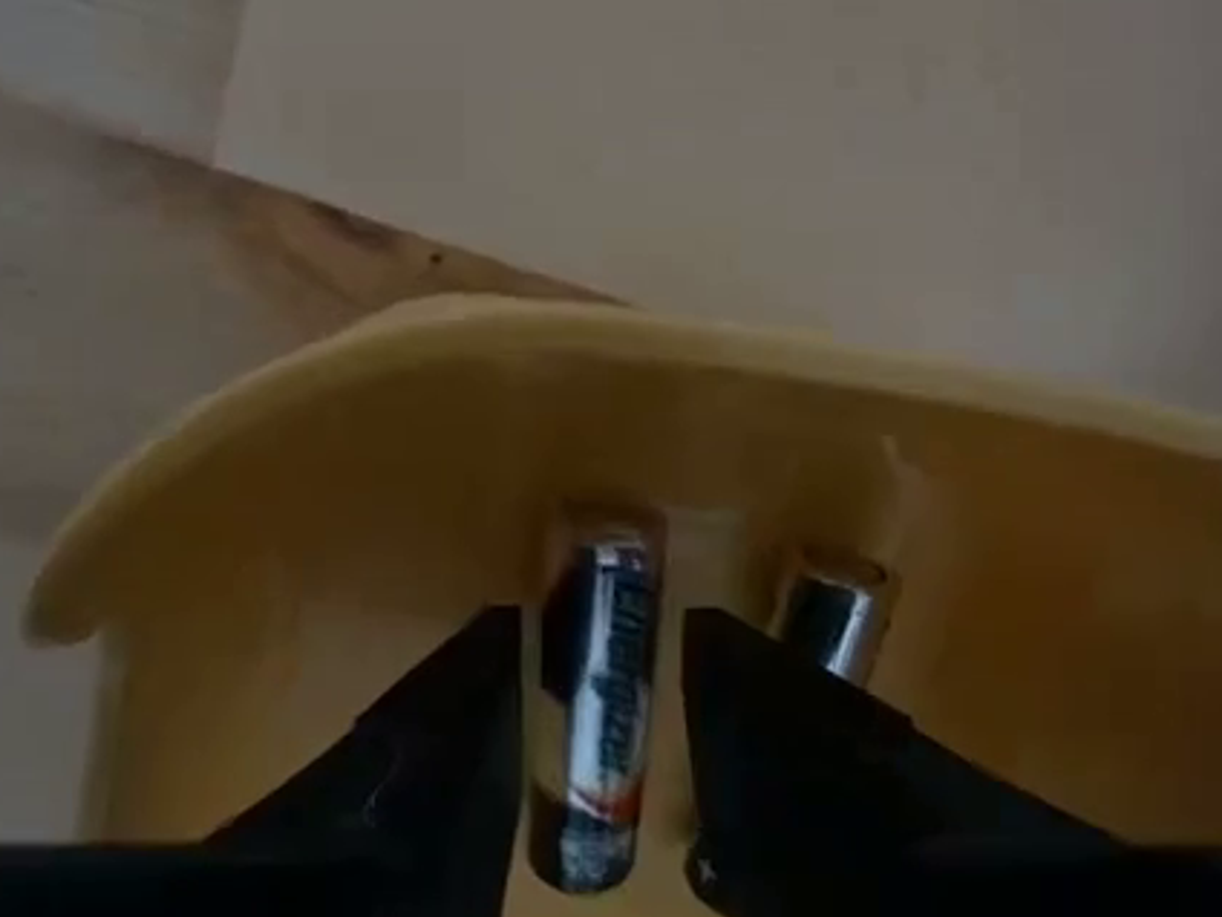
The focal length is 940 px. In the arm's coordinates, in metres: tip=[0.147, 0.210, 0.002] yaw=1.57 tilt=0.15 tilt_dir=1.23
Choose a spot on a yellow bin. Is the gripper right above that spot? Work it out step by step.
Yellow bin: pixel (456, 445)
Going straight down, the gripper lands at: (608, 634)
Offset right in the image ≈ -0.016 m
Offset up in the image ≈ 0.021 m
Image right, in the arm's axes = (cos(yaw), sin(yaw)) = (cos(1.57), sin(1.57)) = (0.001, 1.000)
Image up, in the arm's axes = (-sin(yaw), cos(yaw)) = (-1.000, 0.001)
Move = offset right × image right + offset up × image up = -0.016 × (0.001, 1.000) + 0.021 × (-1.000, 0.001) = (-0.021, -0.016) m
New position = tip + move = (0.147, 0.210) + (-0.021, -0.016) = (0.126, 0.194) m
Length of the move = √((-0.021)² + (-0.016)²) = 0.026 m
Lined up (within 0.02 m)? 0.026 ≥ 0.02, so no
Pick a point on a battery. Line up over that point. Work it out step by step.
Battery: pixel (603, 540)
Going straight down, the gripper lands at: (608, 634)
Offset right in the image ≈ -0.002 m
Offset up in the image ≈ 0.015 m
Image right, in the arm's axes = (cos(yaw), sin(yaw)) = (cos(1.57), sin(1.57)) = (0.001, 1.000)
Image up, in the arm's axes = (-sin(yaw), cos(yaw)) = (-1.000, 0.001)
Move = offset right × image right + offset up × image up = -0.002 × (0.001, 1.000) + 0.015 × (-1.000, 0.001) = (-0.015, -0.002) m
New position = tip + move = (0.147, 0.210) + (-0.015, -0.002) = (0.132, 0.208) m
Length of the move = √((-0.015)² + (-0.002)²) = 0.015 m
Already lined up (within 0.02 m)? 0.015 < 0.02, so yes
